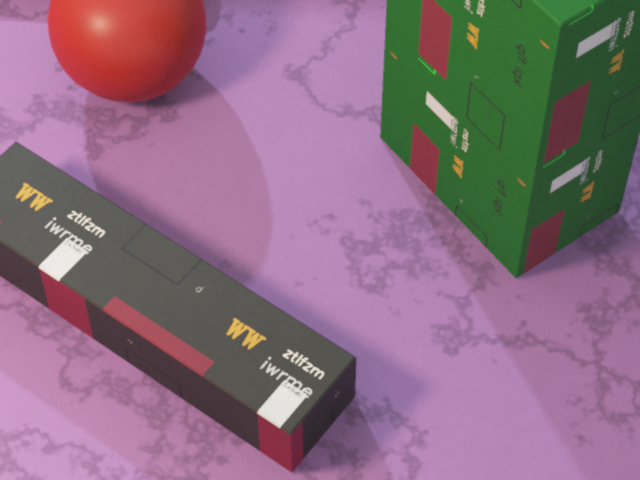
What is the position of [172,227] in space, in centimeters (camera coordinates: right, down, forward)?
(-6.9, -0.6, 77.3)

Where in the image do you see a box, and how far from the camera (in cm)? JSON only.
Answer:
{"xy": [169, 311], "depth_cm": 70.5}

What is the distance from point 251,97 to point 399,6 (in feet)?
0.416

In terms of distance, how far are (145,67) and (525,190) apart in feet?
0.626

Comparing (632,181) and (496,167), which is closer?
(496,167)

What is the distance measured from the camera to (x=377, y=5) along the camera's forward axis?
2.794 ft

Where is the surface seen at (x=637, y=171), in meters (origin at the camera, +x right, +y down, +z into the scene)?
(0.152, -0.033, 0.791)

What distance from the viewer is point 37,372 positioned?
2.390 feet

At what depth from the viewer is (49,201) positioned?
2.419 ft

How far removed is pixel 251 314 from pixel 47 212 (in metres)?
0.106

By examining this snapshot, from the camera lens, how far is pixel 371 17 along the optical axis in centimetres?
84.7

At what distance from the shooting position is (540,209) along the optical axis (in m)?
0.719

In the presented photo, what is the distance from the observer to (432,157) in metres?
0.764

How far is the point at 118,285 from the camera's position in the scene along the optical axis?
2.336ft

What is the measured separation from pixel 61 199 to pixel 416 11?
178 mm

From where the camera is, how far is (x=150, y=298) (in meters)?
0.708

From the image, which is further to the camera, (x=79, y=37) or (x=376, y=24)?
(x=376, y=24)
